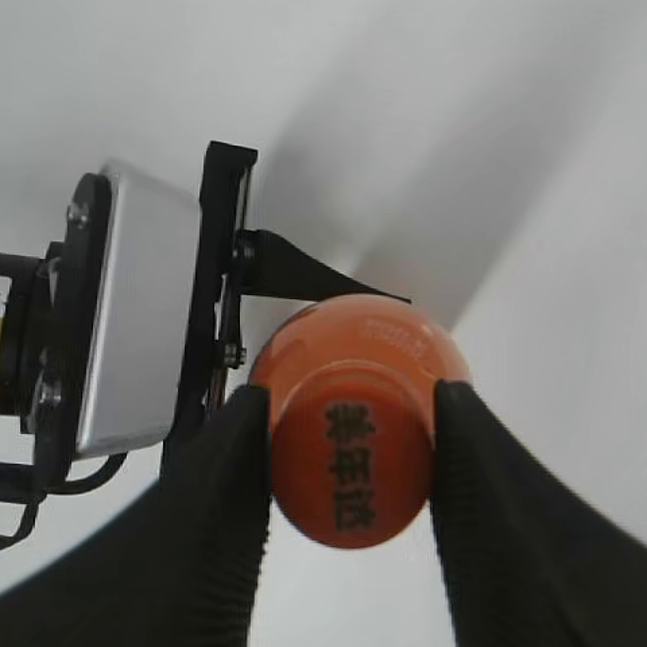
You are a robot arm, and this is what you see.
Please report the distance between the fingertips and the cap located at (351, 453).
8 millimeters
